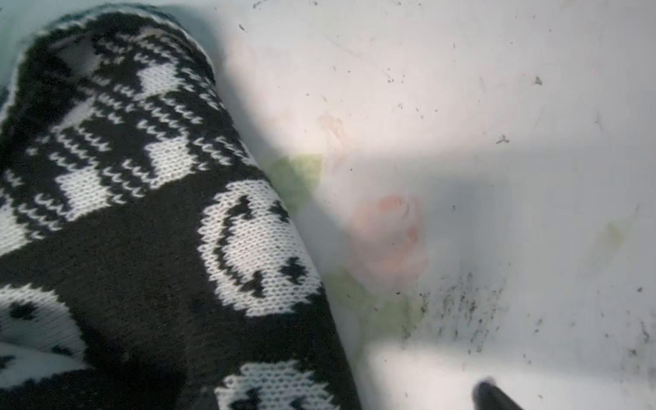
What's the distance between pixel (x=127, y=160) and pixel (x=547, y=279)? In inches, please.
8.2 in
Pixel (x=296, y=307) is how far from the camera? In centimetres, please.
11.7 cm
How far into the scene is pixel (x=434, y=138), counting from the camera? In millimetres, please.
152 mm
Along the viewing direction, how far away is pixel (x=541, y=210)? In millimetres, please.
137 mm
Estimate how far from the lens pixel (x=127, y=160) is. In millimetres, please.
147 mm
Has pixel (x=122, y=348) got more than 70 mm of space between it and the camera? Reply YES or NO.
YES
